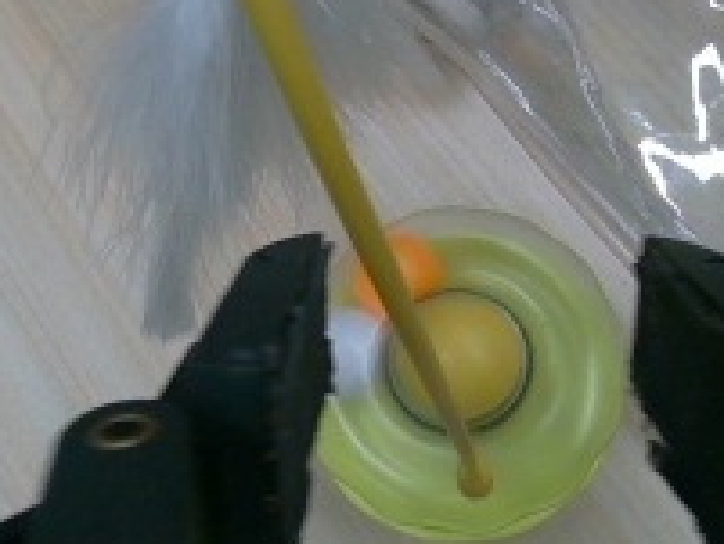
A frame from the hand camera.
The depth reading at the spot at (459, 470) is 193 mm.
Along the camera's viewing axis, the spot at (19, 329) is 262 mm out.
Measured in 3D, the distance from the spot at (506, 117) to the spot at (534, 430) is 125 mm.
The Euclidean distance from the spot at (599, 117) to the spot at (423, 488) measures 152 mm.
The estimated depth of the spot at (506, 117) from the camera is 276 mm.
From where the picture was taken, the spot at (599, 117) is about 275 mm away.
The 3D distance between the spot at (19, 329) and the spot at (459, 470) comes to 154 mm.
